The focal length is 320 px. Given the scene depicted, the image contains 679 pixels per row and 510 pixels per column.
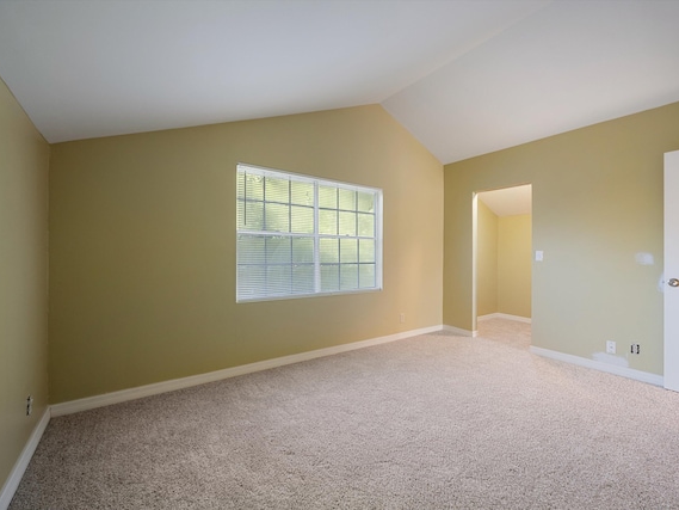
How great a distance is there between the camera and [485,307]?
5907 millimetres

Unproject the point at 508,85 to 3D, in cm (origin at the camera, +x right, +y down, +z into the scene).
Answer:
(170, -169, 312)

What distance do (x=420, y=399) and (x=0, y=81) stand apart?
3.23 metres

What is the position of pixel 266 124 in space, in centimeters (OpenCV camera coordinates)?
(-76, -137, 337)

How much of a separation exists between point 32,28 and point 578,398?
13.1 ft

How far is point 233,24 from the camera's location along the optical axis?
154 cm

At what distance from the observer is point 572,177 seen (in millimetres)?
3482

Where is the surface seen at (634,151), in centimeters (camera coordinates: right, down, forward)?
(289, -102, 302)

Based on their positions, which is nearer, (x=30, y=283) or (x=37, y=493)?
(x=37, y=493)

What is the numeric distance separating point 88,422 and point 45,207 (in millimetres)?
1567

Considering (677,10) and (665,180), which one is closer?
(677,10)

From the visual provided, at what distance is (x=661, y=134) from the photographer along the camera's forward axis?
2.86 m

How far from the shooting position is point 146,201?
275cm

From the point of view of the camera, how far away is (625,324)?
3.09 meters

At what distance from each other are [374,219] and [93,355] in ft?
10.8

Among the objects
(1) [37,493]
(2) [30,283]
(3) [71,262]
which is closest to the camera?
(1) [37,493]

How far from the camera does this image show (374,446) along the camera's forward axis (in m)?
1.98

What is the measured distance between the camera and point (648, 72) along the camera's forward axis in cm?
256

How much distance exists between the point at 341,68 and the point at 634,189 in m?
3.04

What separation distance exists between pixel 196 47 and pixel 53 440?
2.54 meters

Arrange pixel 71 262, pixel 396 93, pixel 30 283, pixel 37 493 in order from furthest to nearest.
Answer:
pixel 396 93 → pixel 71 262 → pixel 30 283 → pixel 37 493

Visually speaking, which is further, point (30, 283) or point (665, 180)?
point (665, 180)

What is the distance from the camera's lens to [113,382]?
2.63 metres
